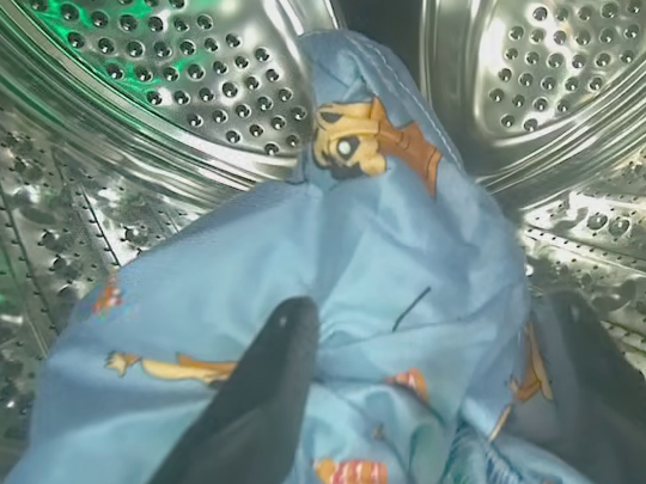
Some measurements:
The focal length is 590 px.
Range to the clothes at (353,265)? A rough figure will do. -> about 15 centimetres
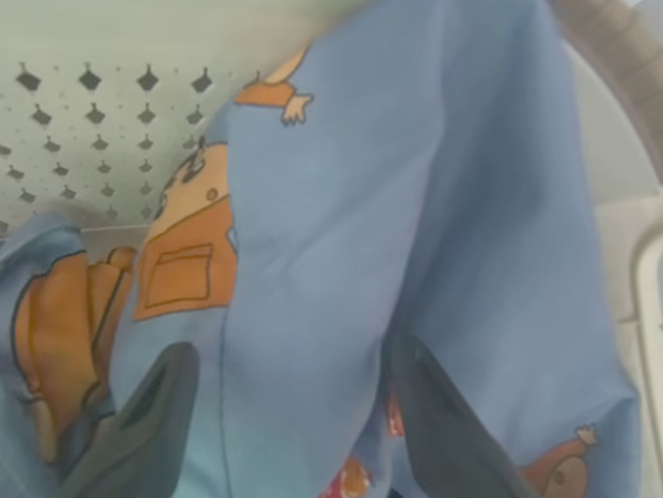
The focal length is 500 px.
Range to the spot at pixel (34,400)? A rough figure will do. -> about 13 centimetres
